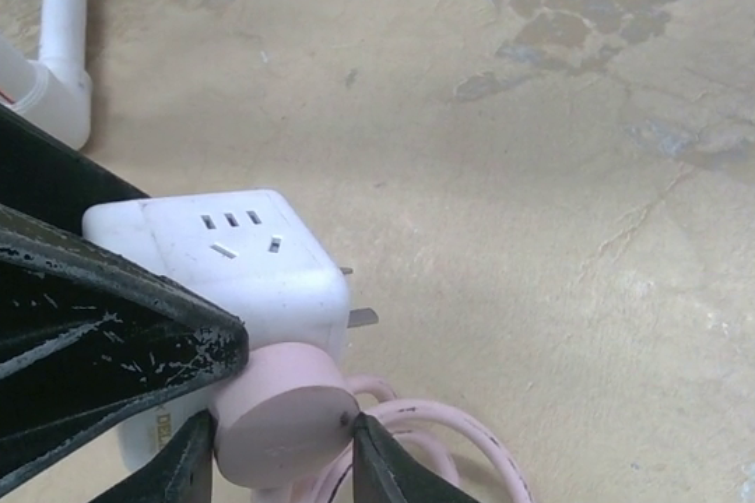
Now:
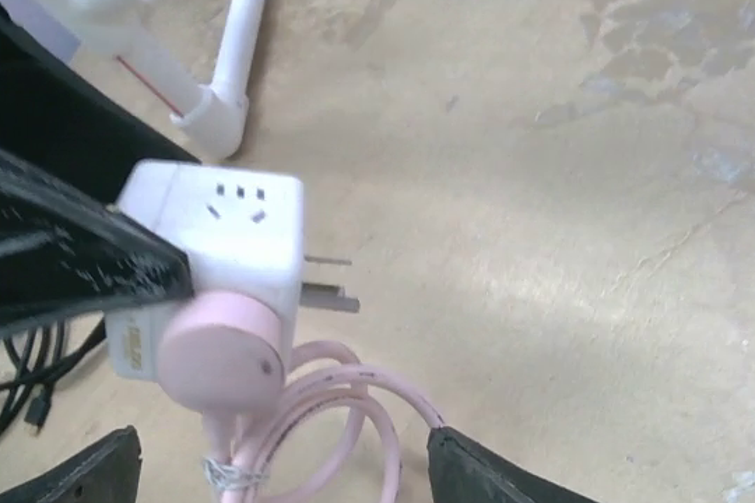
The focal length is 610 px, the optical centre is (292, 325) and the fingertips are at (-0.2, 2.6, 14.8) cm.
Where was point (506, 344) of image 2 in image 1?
[473, 353]
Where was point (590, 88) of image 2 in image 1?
[507, 57]
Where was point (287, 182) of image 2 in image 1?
[271, 198]
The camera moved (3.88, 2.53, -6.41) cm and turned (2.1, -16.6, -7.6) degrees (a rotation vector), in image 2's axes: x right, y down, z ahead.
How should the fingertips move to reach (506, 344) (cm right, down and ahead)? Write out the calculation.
Same point in image 1: (473, 353)
Lens distortion: small
Without the rotation = (473, 353) rotated by (-2.1, 16.6, 7.6) degrees = (682, 421)
Parallax in x = 682 - 506 = 176 px
Pixels from centre = 682 - 292 = 390 px
Depth = (focal length × move right - pixels from centre × move ahead) / parallax = (610 × 3.88 - 390 × (-6.41)) / 176 = (2366.8 - (-2499.9)) / 176 = 4866.7 / 176 = 27.7 cm
Right of the camera = (x - centre x) × depth / focal length = (506 - 292) × 27.7 / 610 = 9.7 cm
Down from the camera = (y - centre y) × depth / focal length = (344 - 325) × 27.7 / 610 = 0.9 cm
From the fingertips = (right, down, depth) - fingertips = (9.7, 0.9, 27.7) - (-0.2, 2.6, 14.8) = (9.9, -1.7, 12.9) cm
If I closed now, would that point be between the fingertips? no
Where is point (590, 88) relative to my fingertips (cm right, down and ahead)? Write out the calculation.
Same point in image 1: (507, 57)
Lens distortion: small
Without the rotation = (507, 57) rotated by (-2.1, 16.6, 7.6) degrees = (770, 88)
Parallax in x = 770 - 590 = 180 px
Pixels from centre = 770 - 292 = 478 px
Depth = (focal length × move right - pixels from centre × move ahead) / parallax = (610 × 3.88 - 478 × (-6.41)) / 180 = (2366.8 - (-3063.98)) / 180 = 5430.78 / 180 = 30.2 cm
Right of the camera ≈ 15.0 cm
Down from the camera ≈ -11.9 cm
From the fingertips = (right, down, depth) - fingertips = (15.0, -11.9, 30.2) - (-0.2, 2.6, 14.8) = (15.2, -14.5, 15.4) cm
If I closed now, would that point be between the fingertips? no
